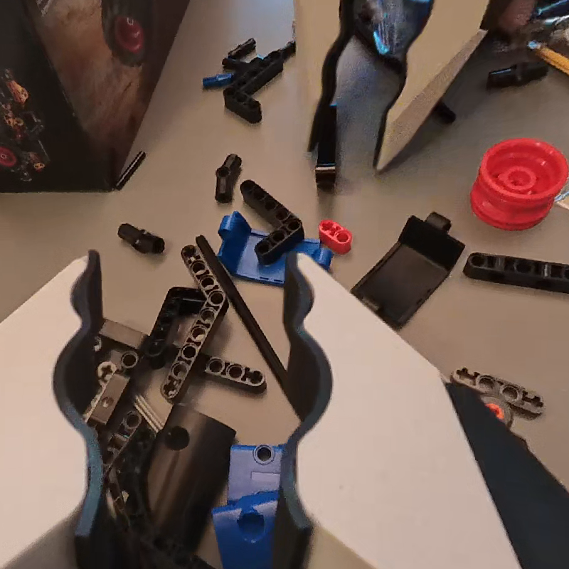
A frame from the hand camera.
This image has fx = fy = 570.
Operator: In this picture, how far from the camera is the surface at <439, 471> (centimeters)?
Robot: 8.0 cm
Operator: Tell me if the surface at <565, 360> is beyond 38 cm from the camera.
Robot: no
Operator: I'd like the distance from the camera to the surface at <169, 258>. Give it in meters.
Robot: 0.252 m
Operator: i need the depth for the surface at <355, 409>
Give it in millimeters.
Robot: 89 mm
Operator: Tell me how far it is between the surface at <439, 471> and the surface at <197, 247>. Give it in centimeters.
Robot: 18.7 cm
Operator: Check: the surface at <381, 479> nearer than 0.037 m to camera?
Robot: no
